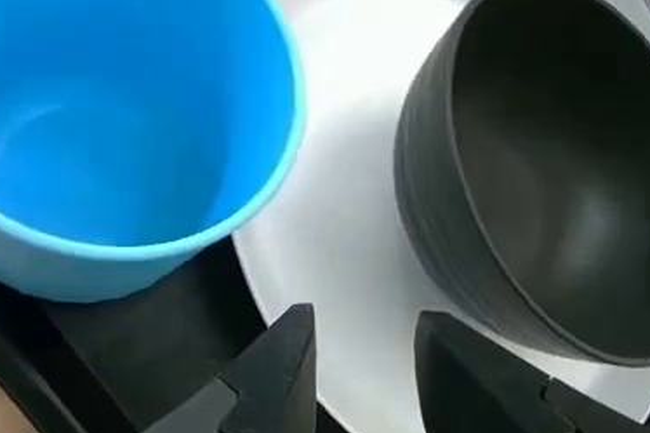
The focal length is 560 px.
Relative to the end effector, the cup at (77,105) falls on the left.
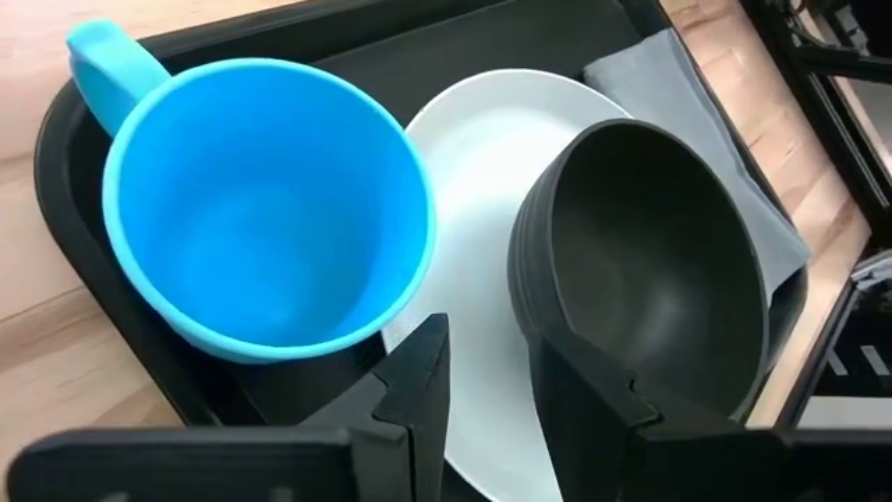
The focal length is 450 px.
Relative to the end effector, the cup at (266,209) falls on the left.
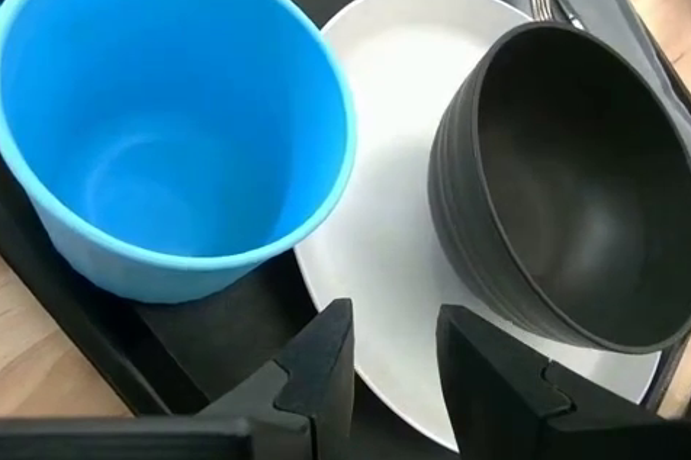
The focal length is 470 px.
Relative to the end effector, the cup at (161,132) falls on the left.
